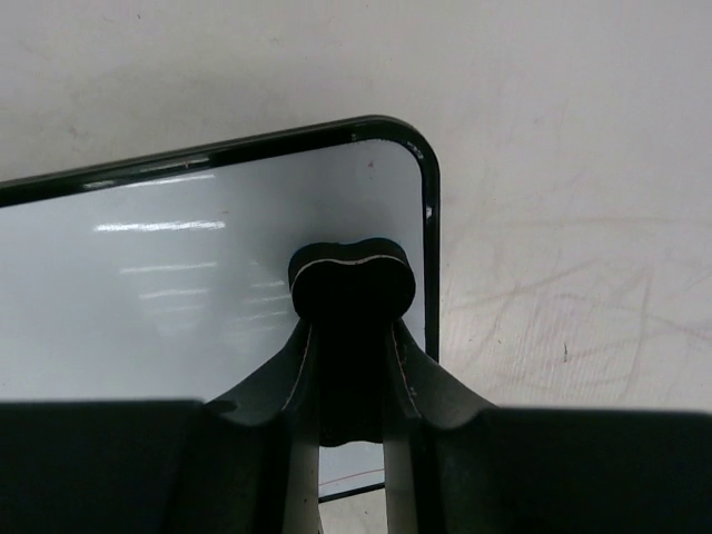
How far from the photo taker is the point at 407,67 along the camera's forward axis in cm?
26.0

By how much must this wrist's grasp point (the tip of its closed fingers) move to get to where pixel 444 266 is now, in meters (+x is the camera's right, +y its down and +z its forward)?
(0.056, -0.022, 0.122)

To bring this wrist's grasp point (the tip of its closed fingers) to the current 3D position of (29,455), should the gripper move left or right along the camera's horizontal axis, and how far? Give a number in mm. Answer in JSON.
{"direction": "left", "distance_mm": 24}

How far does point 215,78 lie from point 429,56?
0.423 feet

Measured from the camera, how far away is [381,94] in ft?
0.85

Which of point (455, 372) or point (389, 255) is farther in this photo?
point (455, 372)

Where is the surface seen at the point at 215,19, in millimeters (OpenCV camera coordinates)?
(-83, -148, 252)

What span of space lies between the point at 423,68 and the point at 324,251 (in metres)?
0.17

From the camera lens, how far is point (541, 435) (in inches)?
1.31

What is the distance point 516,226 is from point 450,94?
0.300ft

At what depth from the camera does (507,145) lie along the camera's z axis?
10.52 inches

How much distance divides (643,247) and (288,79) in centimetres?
24.8

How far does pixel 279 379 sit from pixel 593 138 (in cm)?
26.7

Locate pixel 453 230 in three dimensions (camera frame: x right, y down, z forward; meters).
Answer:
(0.060, -0.026, 0.270)

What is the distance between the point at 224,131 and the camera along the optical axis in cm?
25.9

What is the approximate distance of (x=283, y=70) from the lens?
0.841 feet

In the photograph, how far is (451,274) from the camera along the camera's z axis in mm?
272

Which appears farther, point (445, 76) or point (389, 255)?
point (445, 76)

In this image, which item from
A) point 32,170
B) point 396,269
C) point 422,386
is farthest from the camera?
point 32,170

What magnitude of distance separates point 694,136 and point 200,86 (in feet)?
1.02

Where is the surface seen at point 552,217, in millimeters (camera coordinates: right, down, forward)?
(123, -35, 273)

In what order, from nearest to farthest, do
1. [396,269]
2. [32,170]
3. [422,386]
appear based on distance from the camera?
1. [422,386]
2. [396,269]
3. [32,170]

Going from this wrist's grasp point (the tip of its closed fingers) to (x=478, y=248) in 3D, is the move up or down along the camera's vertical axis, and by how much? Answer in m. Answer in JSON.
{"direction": "up", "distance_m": 0.033}

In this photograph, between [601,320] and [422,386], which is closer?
[422,386]

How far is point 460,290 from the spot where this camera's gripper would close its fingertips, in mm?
141

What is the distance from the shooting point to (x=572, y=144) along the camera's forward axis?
27.0 centimetres

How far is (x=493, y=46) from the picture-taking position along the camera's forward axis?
0.858 feet
